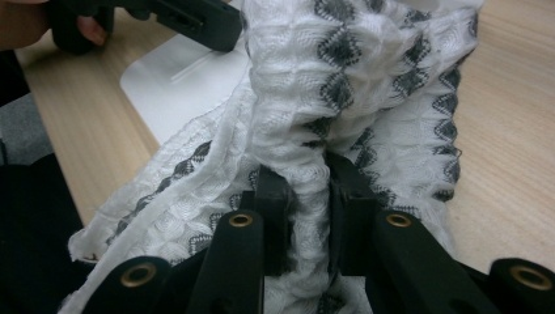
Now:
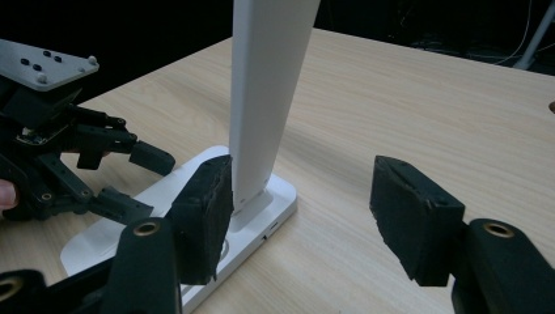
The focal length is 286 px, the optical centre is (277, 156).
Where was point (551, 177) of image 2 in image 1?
out of view
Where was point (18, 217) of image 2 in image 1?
[67, 42]
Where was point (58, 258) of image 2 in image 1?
[118, 89]
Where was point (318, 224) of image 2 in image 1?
[512, 50]
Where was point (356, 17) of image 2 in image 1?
out of view
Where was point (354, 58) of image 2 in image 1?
out of view
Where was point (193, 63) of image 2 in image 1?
out of view
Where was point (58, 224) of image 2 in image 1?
[114, 53]
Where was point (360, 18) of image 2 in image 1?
out of view
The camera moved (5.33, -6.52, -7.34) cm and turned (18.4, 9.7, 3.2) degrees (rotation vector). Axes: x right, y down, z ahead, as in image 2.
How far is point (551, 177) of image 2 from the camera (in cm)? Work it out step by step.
In image 1: out of view, so can't triangulate
Estimated depth ≈ 25.7 cm
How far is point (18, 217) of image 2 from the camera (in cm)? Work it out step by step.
In image 1: (67, 42)
Lens distortion: small
Corrected for the turn = (67, 42) rotated by (-18.4, -9.7, -3.2) degrees = (-3, 144)
Parallax in y = 144 − 217 = -73 px
Pixels from centre = 144 − 156 = -12 px
Depth = (focal length × move down − pixels from centre × move ahead) ÷ parallax = (286 × (-6.52) − (-12) × (-7.34)) ÷ (-73) = (-1864.72 − 88.08) ÷ (-73) = -1952.8 ÷ (-73) = 26.8 cm
